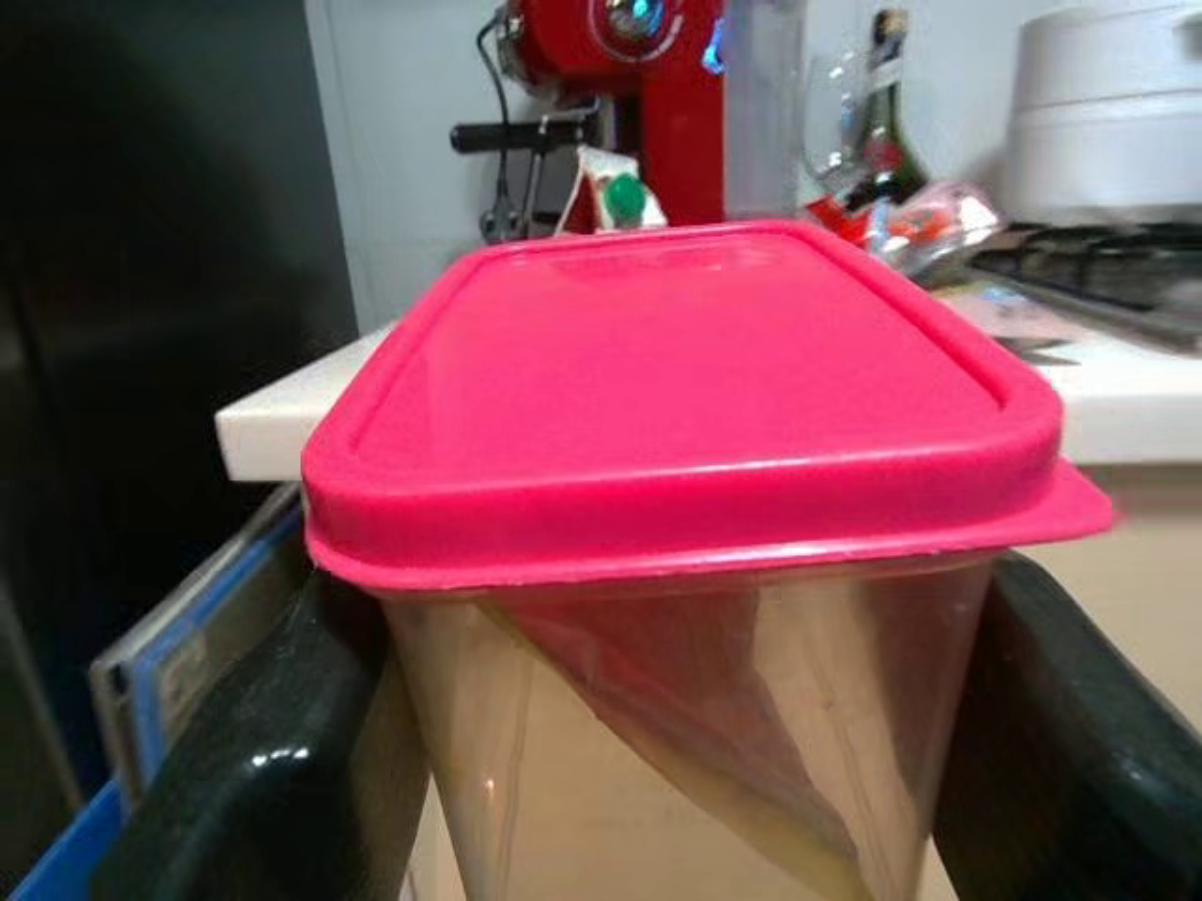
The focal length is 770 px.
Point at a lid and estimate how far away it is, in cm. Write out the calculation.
Position in the image: (716, 398)
Endpoints: (321, 427), (1038, 375)
Apparent size = √((1038 - 321)² + (427 - 375)²) = 719 px
Actual size ≈ 6.4 cm
Depth = focal length · actual size / apparent size = 770 · 6.4 / 719 = 6.9 cm
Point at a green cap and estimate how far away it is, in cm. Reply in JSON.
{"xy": [624, 192], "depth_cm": 52.0}
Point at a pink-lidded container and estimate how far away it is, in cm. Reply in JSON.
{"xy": [673, 492], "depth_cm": 5.6}
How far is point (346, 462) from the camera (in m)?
0.062
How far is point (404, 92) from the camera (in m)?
0.862
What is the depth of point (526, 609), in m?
0.063
